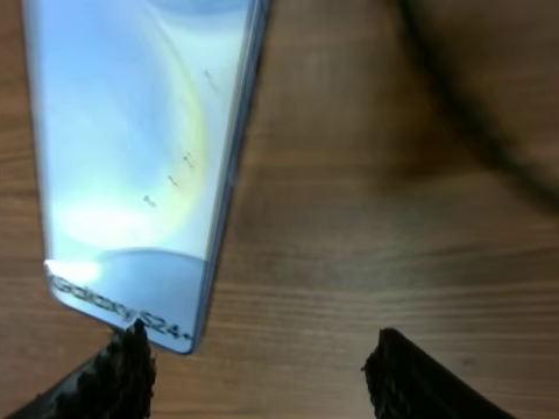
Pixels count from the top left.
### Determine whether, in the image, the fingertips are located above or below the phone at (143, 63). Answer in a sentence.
In the image, the fingertips are below the phone at (143, 63).

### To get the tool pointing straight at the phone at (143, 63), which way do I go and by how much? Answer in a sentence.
Lining the jaws up with the phone requires a translation of 3.7 centimeters left and 6.4 centimeters up.

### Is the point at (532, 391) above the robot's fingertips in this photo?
No.

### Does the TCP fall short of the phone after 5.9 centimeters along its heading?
no

